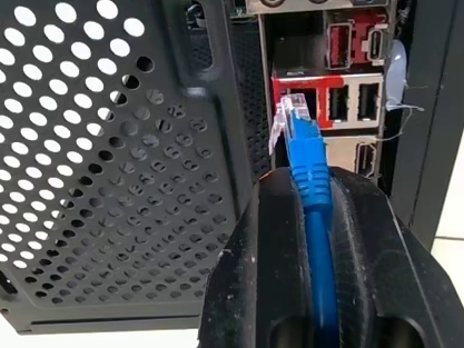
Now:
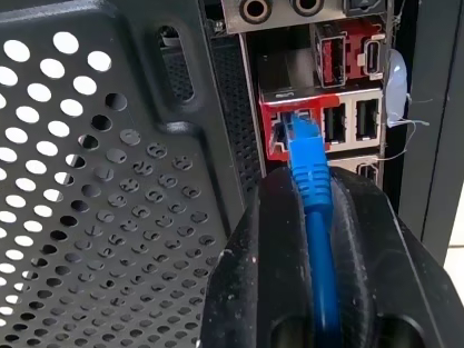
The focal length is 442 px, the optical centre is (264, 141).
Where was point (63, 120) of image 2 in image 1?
[99, 77]
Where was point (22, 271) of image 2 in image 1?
[52, 211]
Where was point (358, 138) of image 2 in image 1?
[359, 118]
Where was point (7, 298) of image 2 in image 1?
[36, 234]
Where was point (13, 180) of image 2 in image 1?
[52, 127]
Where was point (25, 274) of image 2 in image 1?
[53, 213]
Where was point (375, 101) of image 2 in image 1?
[376, 85]
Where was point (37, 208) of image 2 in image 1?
[69, 154]
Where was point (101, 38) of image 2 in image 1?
[137, 7]
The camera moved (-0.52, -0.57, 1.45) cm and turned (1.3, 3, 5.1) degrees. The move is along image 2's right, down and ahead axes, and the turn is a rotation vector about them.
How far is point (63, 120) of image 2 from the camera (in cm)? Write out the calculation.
Match in image 1: (99, 77)
Lens distortion: small
Corrected for the turn = (99, 77) rotated by (-1.3, -3, -5.1) degrees = (68, 102)
Parallax in y = 102 - 120 = -18 px
Pixels from centre = 102 - 141 = -39 px
Depth = (focal length * move down - pixels from centre * move ahead) / parallax = (442 * (-0.57) - (-39) * 1.45) / (-18) = (-251.94 - (-56.55)) / (-18) = -195.39 / (-18) = 10.9 cm
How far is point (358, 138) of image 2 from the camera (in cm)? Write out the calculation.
Match in image 1: (359, 118)
Lens distortion: small
Corrected for the turn = (359, 118) rotated by (-1.3, -3, -5.1) degrees = (333, 121)
Parallax in x = 333 - 358 = -25 px
Pixels from centre = 333 - 264 = 69 px
Depth = (focal length * move right - pixels from centre * move ahead) / parallax = (442 * (-0.52) - 69 * 1.45) / (-25) = (-229.84 - 100.05) / (-25) = -329.89 / (-25) = 13.2 cm
